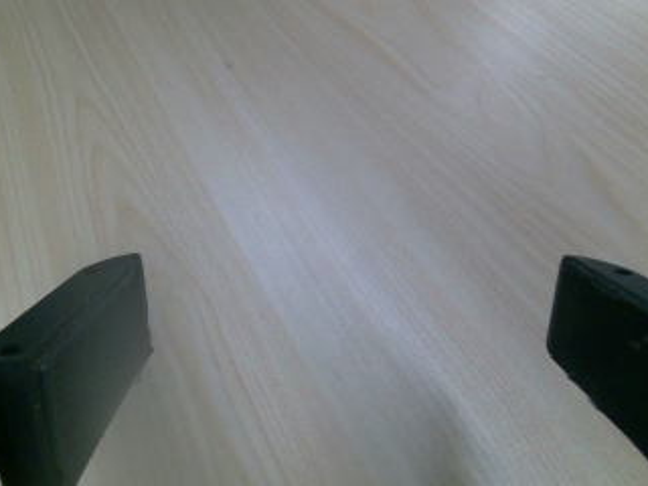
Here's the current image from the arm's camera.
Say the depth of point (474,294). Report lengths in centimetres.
16.4 cm.

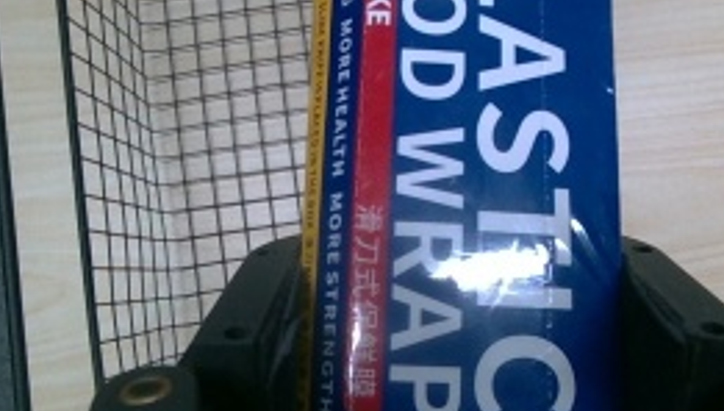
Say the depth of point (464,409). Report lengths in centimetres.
7.6 cm.

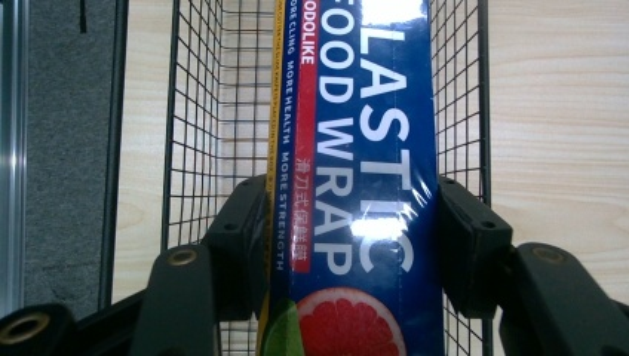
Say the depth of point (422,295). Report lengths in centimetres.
7.6 cm.

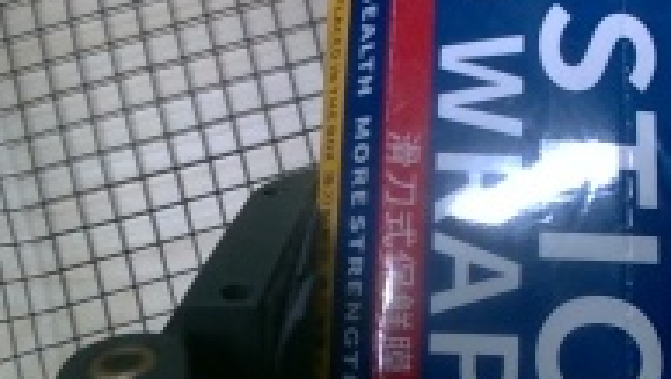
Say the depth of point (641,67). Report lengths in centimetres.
8.1 cm.

